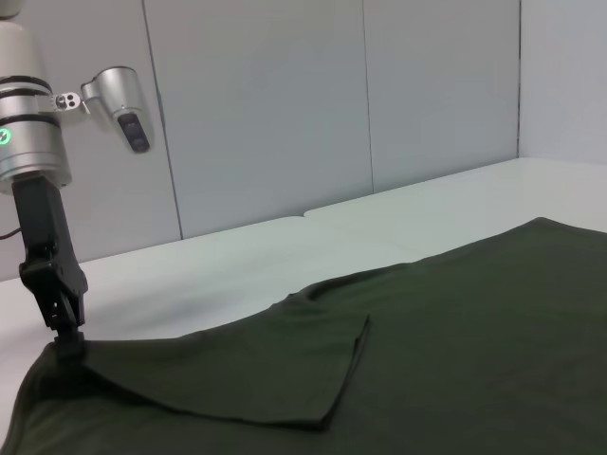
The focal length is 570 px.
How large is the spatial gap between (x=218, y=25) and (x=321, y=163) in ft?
0.94

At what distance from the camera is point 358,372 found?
0.46 m

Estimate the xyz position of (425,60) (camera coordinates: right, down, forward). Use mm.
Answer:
(218, -317, 1083)

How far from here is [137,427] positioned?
1.357 ft

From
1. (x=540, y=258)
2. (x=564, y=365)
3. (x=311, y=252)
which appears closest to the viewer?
(x=564, y=365)

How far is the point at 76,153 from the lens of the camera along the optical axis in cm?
80.5

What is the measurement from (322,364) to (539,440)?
0.17 metres

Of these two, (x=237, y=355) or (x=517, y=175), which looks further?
(x=517, y=175)

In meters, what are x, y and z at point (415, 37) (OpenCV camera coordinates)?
(0.196, -0.352, 1.063)

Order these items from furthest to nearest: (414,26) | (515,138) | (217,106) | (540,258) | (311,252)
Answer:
(515,138) > (414,26) > (217,106) > (311,252) > (540,258)

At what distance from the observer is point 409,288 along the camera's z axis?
0.61 meters

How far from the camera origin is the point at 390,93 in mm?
1062

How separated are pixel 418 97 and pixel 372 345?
2.329 ft

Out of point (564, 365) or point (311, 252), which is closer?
point (564, 365)

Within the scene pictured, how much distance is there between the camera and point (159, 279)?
2.392 ft

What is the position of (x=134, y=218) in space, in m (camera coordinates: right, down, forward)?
(-0.259, -0.015, 0.854)

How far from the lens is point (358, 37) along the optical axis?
100.2 cm

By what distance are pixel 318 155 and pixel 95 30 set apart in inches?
15.85

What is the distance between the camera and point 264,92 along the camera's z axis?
930 millimetres

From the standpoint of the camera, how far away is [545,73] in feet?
3.77

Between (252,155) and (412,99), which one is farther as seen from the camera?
(412,99)

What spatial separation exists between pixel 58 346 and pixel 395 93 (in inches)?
30.83

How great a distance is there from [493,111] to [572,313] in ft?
2.47
